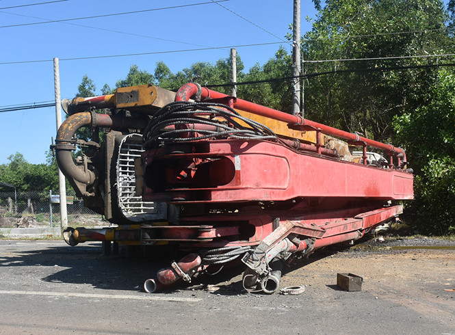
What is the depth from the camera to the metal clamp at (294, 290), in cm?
602.9
